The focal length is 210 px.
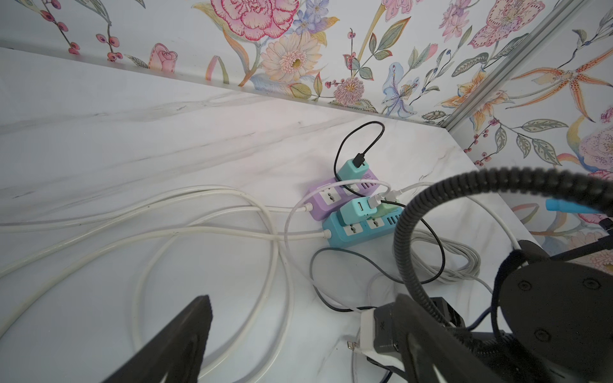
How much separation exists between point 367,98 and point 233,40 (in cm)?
39.3

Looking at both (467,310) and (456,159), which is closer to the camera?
(467,310)

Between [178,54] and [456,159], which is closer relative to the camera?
[178,54]

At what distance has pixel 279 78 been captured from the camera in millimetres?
529

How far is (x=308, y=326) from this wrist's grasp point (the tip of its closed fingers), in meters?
0.200

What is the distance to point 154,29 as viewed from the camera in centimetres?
39.7

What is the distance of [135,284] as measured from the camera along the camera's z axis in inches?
8.91

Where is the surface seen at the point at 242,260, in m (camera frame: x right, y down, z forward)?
(-0.079, 0.089, 0.277)

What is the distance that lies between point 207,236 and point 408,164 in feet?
1.614

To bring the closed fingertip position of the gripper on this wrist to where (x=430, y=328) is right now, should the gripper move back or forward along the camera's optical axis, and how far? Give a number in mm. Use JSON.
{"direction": "back", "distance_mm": 23}

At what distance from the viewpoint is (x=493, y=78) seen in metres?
0.688

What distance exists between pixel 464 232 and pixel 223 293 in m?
0.505

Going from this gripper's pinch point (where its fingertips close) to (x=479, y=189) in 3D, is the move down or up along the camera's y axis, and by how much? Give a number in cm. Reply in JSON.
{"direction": "up", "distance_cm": 4.9}

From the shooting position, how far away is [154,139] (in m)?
0.334

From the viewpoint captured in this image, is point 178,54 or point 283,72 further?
point 283,72

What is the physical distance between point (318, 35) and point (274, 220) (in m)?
0.399

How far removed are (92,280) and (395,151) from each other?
59.7 cm

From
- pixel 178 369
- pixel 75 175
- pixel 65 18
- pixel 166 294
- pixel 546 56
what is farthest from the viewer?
pixel 546 56

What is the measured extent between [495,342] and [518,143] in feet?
2.410

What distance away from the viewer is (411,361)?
0.083 metres

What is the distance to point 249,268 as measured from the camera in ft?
0.899

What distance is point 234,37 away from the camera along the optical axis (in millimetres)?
439

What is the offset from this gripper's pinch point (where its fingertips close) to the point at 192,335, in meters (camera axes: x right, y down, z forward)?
(-0.042, 0.002, -0.015)

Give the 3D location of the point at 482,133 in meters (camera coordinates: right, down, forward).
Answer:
(0.613, -0.171, 0.736)

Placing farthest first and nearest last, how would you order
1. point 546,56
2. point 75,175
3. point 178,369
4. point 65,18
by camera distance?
point 546,56
point 65,18
point 75,175
point 178,369

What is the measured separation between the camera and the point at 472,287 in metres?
0.392

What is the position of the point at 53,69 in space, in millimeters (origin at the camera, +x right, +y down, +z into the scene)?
(-399, -175, 341)
